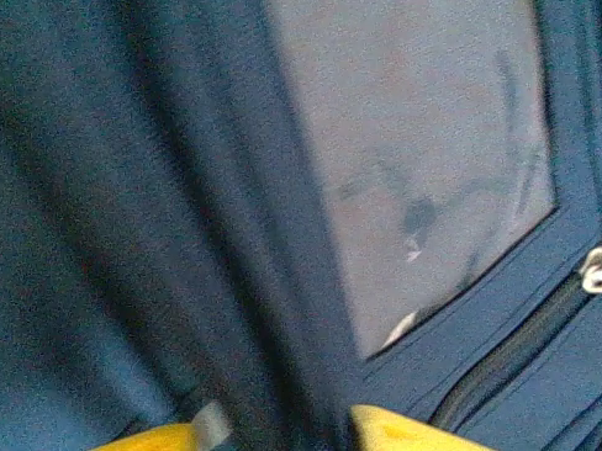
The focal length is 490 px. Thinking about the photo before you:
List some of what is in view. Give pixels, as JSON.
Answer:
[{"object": "grey square panel", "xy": [417, 143]}]

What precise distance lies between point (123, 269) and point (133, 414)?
0.035 meters

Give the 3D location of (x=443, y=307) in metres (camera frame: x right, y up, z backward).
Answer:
(0.050, -0.029, -0.173)

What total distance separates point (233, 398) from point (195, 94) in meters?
0.068

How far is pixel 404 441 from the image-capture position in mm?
77

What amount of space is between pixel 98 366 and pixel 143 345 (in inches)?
0.43

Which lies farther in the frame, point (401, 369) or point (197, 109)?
point (401, 369)

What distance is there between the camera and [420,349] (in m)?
0.166

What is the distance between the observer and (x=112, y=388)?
0.103 m

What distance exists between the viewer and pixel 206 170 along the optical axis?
0.107 metres

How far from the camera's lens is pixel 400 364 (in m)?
0.163

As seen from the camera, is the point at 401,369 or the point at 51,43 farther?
the point at 401,369

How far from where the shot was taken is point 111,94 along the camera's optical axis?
9.2cm

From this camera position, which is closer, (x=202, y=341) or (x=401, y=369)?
(x=202, y=341)

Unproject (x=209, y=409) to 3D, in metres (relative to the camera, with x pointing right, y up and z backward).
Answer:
(-0.021, -0.042, -0.107)

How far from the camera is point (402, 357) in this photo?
16.3cm

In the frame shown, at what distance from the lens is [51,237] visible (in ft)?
0.315
